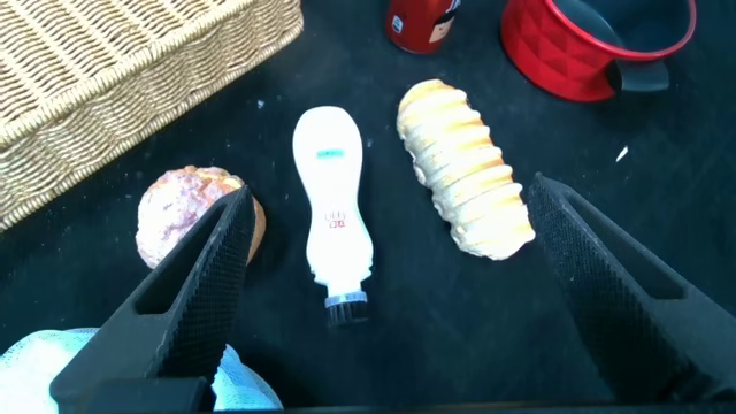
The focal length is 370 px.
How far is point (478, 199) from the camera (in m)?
0.254
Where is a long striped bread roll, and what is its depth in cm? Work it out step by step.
Position in the image: (461, 168)
Opposite edges: (415, 85), (510, 254)
Size in pixels = √((510 − 415)² + (254 − 85)²) = 194 px
Physical size ≈ 14.5 cm
Distance = focal length × physical size / size in pixels = 370 × 14.5 / 194 = 27.7 cm
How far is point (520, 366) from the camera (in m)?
0.252
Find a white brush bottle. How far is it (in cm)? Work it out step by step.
Position in the image: (328, 144)
Opposite edges: (323, 107), (346, 322)
Size in pixels = √((346 − 323)² + (322 − 107)²) = 216 px
Physical size ≈ 14.6 cm
Distance = focal length × physical size / size in pixels = 370 × 14.6 / 216 = 25.0 cm
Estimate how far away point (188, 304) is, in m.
0.075
